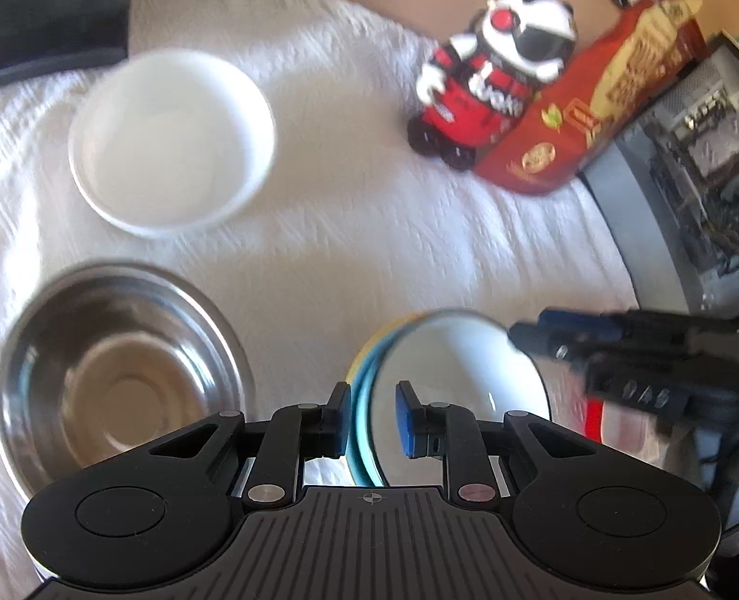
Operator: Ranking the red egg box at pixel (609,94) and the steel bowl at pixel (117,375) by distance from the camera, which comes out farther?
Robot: The red egg box.
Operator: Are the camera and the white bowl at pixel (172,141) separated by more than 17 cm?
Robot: Yes.
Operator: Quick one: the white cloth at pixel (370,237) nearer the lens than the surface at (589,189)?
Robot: Yes.
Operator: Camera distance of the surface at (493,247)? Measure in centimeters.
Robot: 37.9 cm.
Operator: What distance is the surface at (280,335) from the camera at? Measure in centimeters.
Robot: 26.0 cm.
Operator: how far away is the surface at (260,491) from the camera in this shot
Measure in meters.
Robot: 0.060 m.
